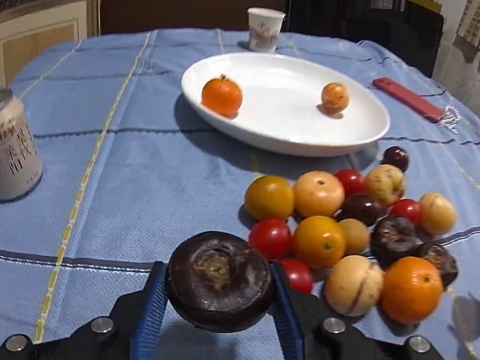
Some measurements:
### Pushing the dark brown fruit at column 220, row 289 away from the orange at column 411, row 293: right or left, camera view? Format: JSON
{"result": "left"}

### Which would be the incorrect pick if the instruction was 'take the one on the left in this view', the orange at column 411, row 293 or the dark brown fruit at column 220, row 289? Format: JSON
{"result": "the orange"}

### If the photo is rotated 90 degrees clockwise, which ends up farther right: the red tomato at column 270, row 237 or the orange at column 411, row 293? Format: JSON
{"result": "the red tomato"}

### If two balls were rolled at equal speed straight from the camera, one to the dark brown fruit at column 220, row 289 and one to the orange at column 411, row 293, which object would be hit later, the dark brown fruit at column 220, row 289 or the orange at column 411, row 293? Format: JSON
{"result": "the orange"}

